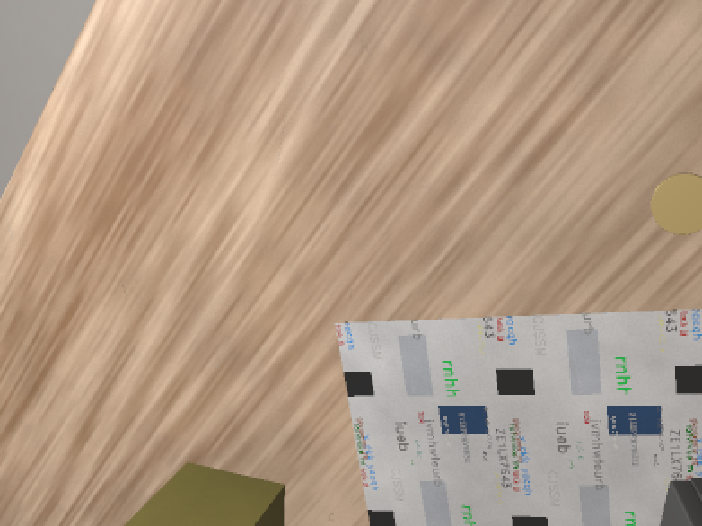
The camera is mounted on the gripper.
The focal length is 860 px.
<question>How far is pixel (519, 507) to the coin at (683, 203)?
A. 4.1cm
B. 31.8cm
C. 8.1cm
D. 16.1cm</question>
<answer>D</answer>
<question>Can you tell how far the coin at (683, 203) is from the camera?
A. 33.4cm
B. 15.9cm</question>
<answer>A</answer>
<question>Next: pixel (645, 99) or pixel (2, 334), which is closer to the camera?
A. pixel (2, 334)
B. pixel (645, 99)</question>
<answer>B</answer>
